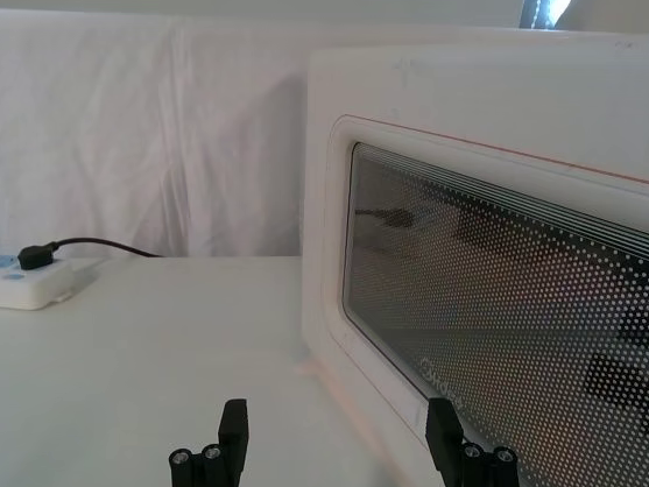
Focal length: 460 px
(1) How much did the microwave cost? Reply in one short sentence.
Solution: I can't tell its price from the photo.
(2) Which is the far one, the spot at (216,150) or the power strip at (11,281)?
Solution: The spot at (216,150)
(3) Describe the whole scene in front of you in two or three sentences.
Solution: A white microwave with a dark, dotted window stands on the right side of a white surface. On the left, a black plug and cord are attached to a white power strip, with a pale cloth hanging behind. The two black fingers of my gripper show at the bottom edge.
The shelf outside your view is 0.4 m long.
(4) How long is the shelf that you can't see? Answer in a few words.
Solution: 0.4 m long
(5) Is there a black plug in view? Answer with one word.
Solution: Yes
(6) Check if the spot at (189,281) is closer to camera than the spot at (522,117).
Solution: No
